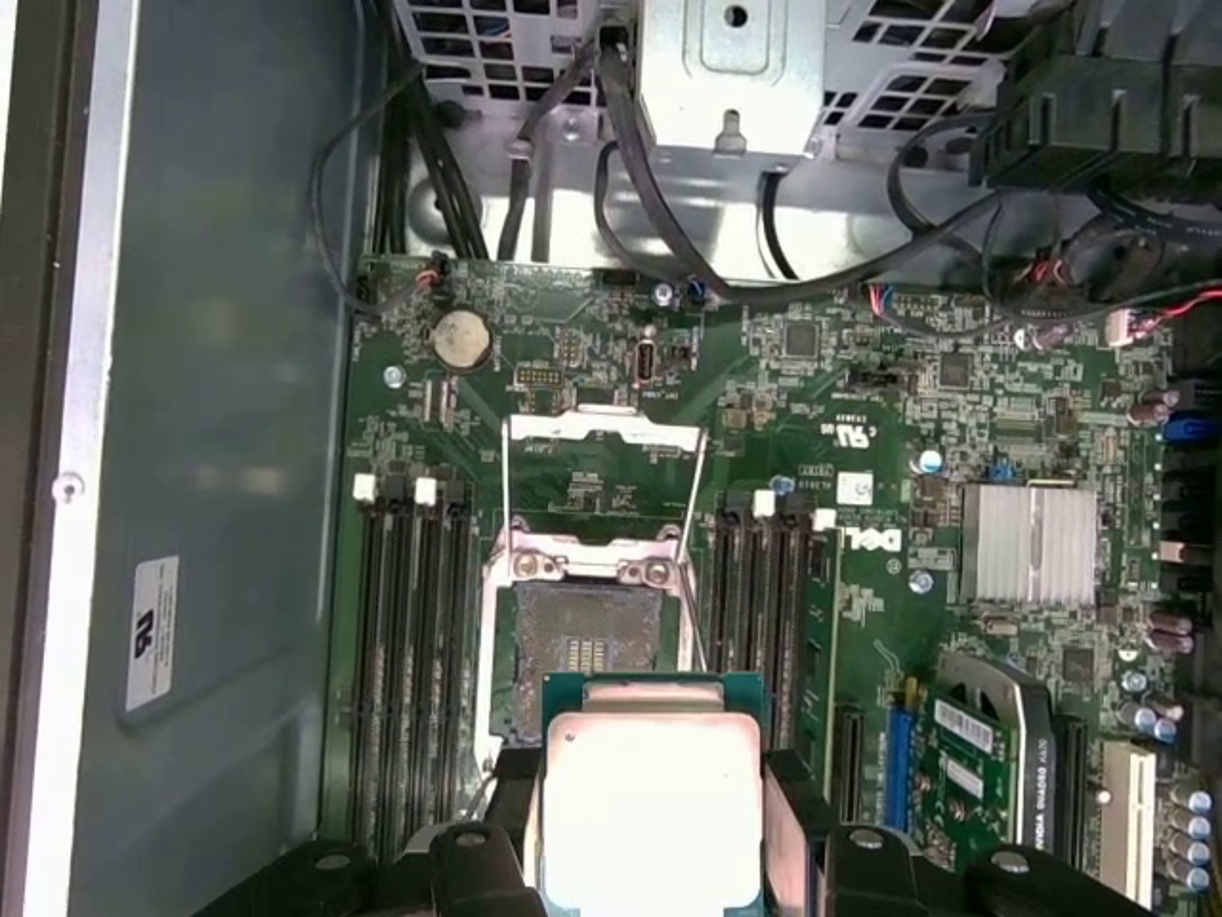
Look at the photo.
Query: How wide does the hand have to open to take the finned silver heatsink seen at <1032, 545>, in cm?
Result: 4.7 cm
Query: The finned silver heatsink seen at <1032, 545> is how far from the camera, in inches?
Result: 10.5 in
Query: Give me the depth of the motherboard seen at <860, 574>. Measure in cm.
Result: 27.6 cm
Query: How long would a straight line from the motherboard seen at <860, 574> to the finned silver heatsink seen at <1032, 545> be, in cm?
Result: 6.0 cm
